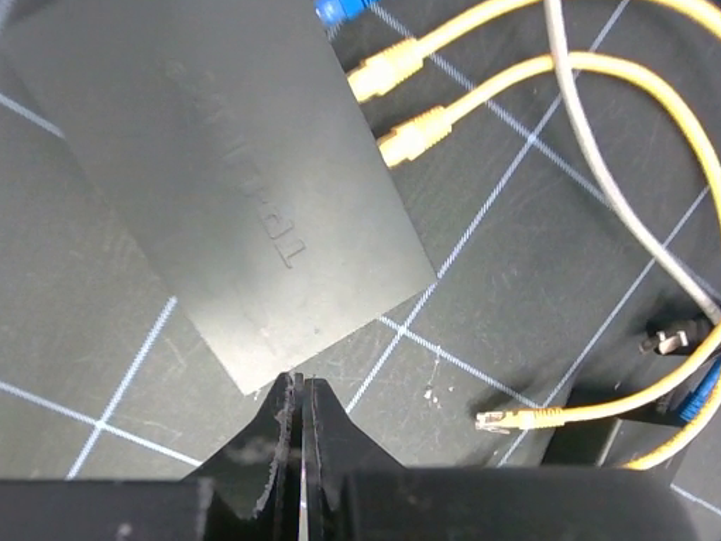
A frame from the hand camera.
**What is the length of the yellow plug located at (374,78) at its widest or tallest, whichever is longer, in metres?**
about 0.031 m

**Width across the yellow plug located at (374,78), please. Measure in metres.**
about 0.013 m

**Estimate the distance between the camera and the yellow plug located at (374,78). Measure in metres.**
about 0.216 m

